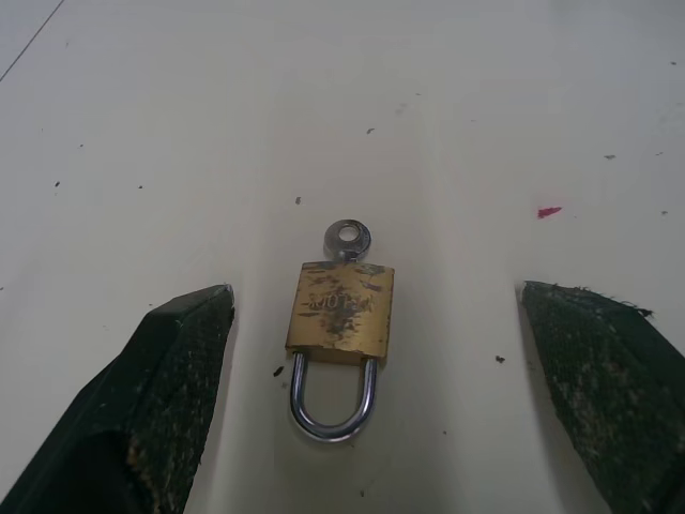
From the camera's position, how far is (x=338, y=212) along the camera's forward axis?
0.12m

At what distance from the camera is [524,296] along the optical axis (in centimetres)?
10.1

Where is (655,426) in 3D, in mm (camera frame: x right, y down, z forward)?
(46, 24, 60)

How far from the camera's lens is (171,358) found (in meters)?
0.07

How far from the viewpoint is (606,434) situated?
70 millimetres

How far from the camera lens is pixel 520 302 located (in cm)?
10.4

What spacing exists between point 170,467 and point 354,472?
0.04 meters

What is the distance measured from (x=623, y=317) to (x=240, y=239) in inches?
3.67

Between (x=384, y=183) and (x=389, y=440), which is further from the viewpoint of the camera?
(x=384, y=183)

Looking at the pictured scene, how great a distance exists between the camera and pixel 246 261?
11.7 cm

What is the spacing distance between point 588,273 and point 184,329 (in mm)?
95

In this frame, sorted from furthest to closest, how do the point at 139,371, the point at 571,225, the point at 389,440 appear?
the point at 571,225, the point at 389,440, the point at 139,371

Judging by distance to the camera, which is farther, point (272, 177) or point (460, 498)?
point (272, 177)

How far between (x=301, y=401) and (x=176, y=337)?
0.04 m

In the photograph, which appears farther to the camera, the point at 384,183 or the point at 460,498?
the point at 384,183

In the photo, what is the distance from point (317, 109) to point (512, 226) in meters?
0.07

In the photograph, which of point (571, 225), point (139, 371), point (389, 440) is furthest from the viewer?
point (571, 225)

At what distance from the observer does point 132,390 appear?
61 millimetres

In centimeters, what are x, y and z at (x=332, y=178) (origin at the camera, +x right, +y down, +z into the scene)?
(-0.3, -2.5, 12.9)

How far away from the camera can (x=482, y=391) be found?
0.09 meters

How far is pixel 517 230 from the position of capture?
113 mm

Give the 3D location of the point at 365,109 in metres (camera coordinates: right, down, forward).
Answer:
(0.008, -0.051, 0.142)

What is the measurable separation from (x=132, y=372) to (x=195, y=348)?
0.052ft
